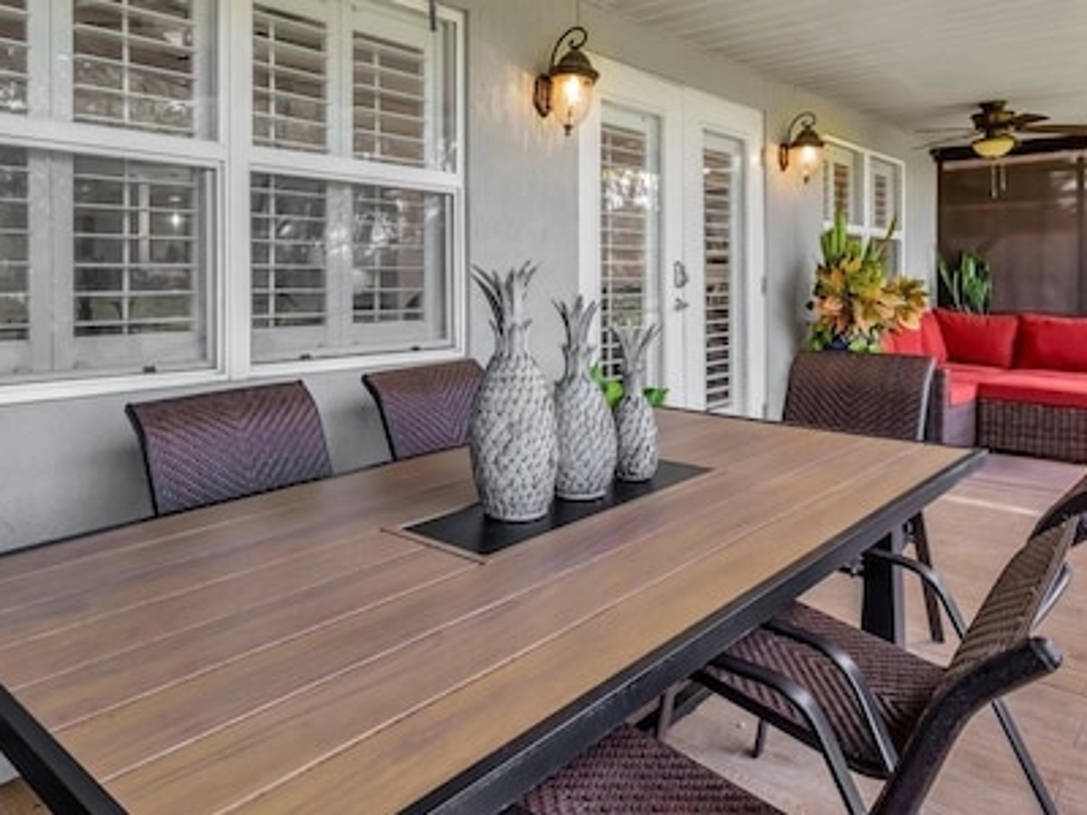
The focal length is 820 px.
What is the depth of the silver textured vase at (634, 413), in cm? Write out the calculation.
Opposite edges: (634, 327), (636, 483)
Physical span ≈ 36.5 cm
Span in pixels = sqrt((636 - 634)^2 + (483 - 327)^2) = 156 px
Distance from the camera = focal length * physical span / span in pixels = 820 * 36.5 / 156 = 191.9 cm
